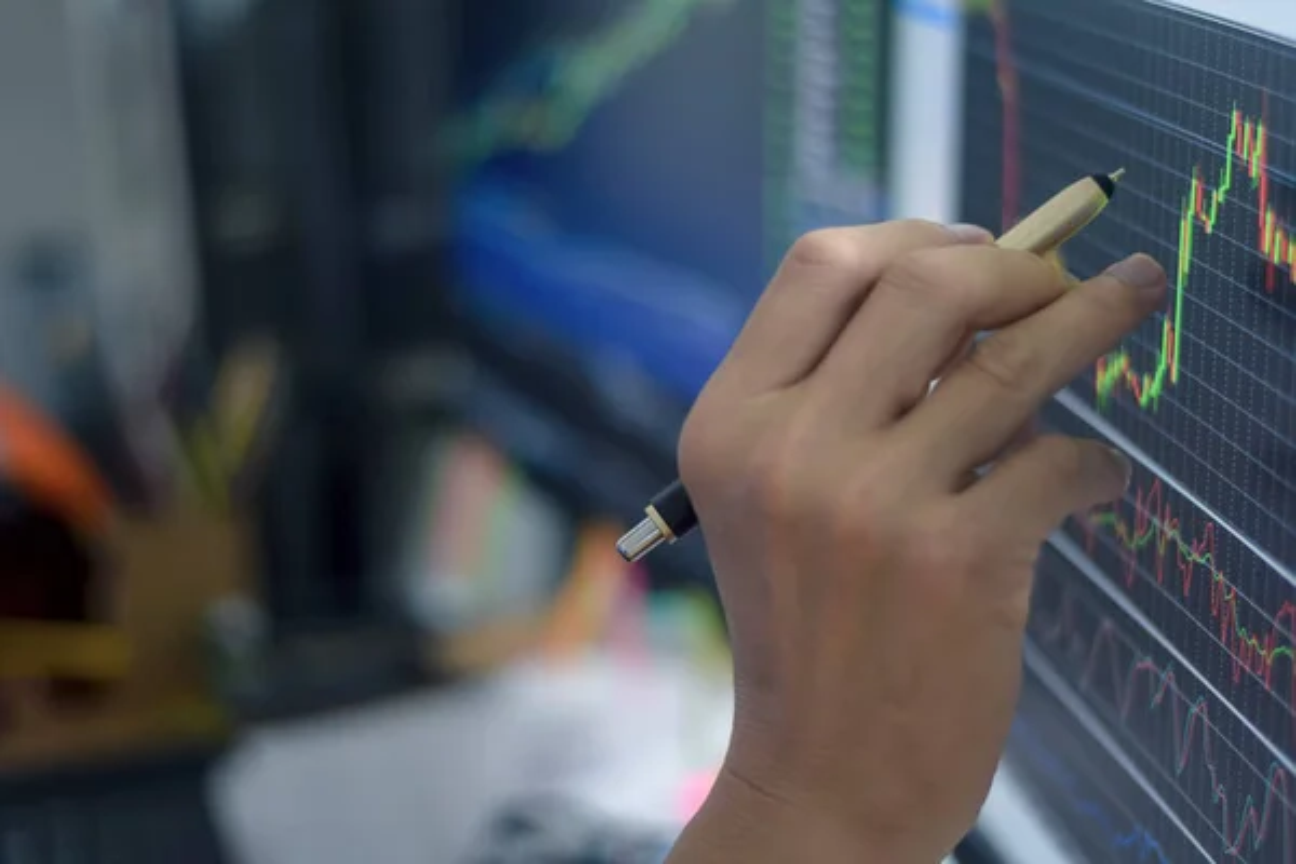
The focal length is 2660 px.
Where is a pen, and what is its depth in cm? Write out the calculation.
Pixel: (1022, 238)
Endpoints: (621, 554), (1122, 169)
Apparent span = sqrt((1122 - 621)^2 + (554 - 169)^2) = 632 px
Real span: about 13.3 cm
Depth = focal length * real span / apparent span = 2660 * 13.3 / 632 = 56.0 cm
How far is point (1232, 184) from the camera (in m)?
0.559
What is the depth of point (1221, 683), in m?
0.575
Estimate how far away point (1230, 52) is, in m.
0.559
